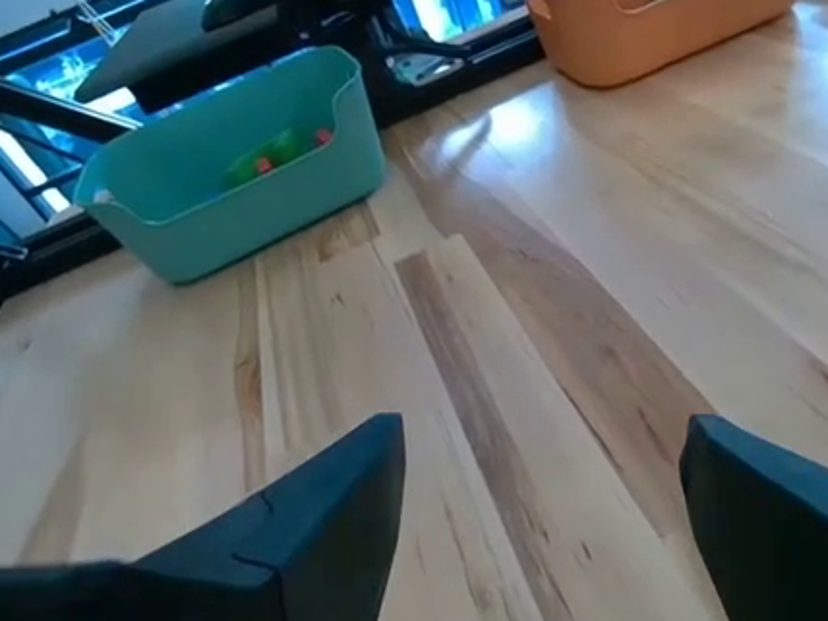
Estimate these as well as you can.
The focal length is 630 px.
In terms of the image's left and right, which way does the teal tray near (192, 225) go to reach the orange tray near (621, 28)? right
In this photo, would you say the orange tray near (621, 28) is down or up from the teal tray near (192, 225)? up
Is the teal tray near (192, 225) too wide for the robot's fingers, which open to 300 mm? no
